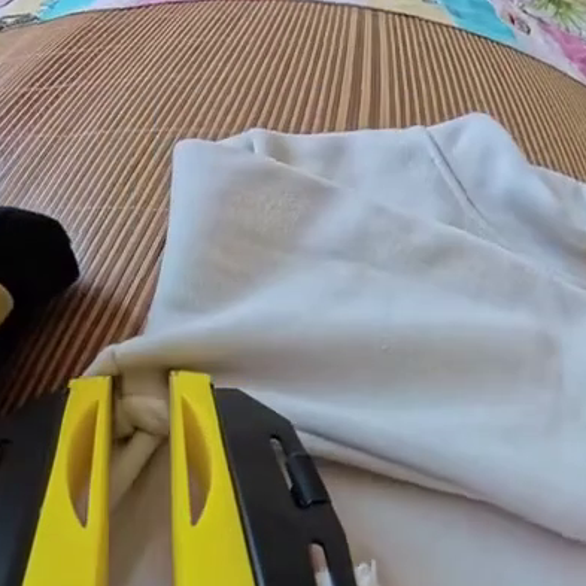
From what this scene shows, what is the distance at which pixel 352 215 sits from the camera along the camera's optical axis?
23.9 cm

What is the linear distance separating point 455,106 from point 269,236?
0.928 ft

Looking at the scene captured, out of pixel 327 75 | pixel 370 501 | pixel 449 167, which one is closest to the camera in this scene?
pixel 370 501

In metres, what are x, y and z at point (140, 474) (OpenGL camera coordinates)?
(-0.064, -0.080, -0.165)

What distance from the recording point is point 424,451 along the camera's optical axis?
6.72 inches

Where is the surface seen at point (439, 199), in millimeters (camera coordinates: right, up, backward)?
(94, 60, -272)

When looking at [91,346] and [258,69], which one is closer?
[91,346]

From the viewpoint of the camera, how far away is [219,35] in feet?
1.55

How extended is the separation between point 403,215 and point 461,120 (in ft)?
0.39

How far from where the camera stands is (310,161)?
0.29 m

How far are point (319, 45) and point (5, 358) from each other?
17.75 inches

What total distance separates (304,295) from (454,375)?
3.07 inches

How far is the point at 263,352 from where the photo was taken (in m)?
0.19

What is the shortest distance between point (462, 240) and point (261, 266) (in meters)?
0.11

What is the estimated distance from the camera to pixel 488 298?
0.708 ft

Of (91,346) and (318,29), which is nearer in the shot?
(91,346)

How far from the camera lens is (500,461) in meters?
0.17

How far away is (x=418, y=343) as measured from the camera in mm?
195

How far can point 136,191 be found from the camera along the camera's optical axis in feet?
0.96

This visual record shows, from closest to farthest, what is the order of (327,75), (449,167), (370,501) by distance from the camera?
(370,501) → (449,167) → (327,75)

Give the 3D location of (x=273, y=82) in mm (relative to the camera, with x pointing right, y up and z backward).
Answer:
(-6, 198, -391)

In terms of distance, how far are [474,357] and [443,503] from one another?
66 millimetres
